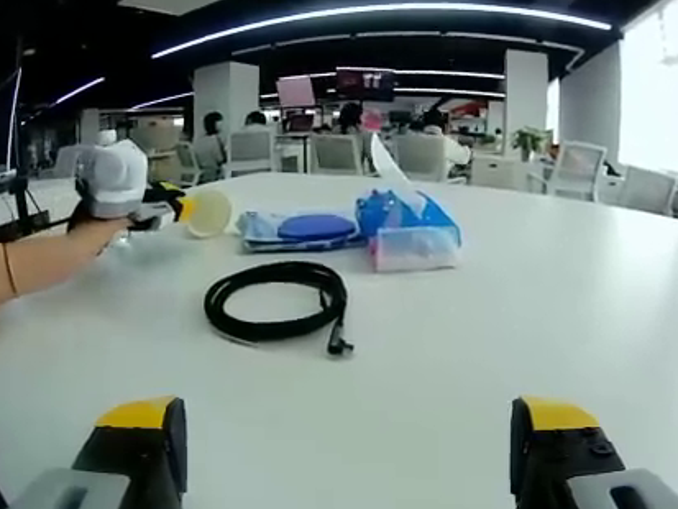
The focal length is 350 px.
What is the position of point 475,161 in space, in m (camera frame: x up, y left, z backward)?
(0.893, -1.318, -3.096)

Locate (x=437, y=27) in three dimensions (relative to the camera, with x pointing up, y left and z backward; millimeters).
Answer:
(3495, -1524, -4362)

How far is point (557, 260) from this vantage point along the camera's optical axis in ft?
1.36

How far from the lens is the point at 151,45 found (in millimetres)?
4110

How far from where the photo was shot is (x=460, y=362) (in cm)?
22.6

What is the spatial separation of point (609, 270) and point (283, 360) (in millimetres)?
446

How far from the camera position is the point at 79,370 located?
0.636 feet

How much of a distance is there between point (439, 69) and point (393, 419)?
6.27 metres

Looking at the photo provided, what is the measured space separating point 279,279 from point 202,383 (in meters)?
0.16

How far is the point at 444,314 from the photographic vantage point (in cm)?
29.2

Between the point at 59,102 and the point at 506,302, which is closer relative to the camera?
the point at 506,302

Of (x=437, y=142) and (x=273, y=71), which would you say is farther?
(x=273, y=71)

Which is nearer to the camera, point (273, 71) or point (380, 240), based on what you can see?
point (380, 240)

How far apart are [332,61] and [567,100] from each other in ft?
14.10

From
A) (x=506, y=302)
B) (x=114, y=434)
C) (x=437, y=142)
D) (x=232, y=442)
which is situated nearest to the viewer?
(x=114, y=434)

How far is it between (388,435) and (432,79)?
20.669 feet

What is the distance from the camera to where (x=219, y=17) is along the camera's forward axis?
390.8 cm

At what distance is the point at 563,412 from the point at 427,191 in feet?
2.87

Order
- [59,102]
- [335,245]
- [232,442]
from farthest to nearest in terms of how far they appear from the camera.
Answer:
[59,102], [335,245], [232,442]

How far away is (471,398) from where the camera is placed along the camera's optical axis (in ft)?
0.62

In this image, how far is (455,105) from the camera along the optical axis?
548.3 cm

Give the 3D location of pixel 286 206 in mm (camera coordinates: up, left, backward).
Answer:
(101, 109, -715)

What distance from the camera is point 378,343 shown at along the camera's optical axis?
0.25 meters
